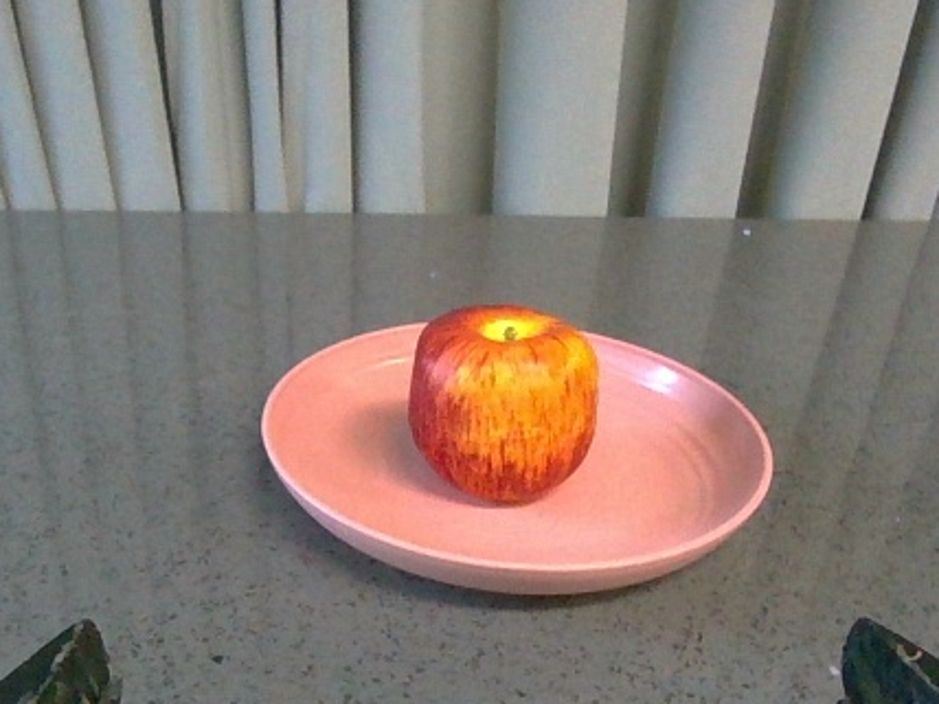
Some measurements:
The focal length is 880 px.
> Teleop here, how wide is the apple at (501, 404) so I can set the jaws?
6.6 centimetres
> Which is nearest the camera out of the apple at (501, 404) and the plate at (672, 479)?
the apple
